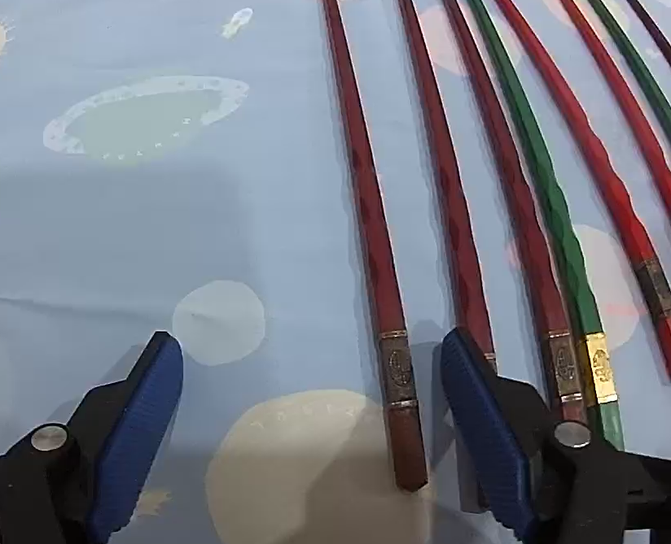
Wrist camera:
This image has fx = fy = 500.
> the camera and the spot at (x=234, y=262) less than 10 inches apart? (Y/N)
Y
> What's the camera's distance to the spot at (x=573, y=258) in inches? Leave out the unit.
5.5
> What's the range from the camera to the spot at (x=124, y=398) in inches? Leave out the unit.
3.5
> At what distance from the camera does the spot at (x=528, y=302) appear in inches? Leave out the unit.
5.3
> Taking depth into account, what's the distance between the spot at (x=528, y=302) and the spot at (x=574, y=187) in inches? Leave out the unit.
1.9
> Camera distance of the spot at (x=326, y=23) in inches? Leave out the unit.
7.3
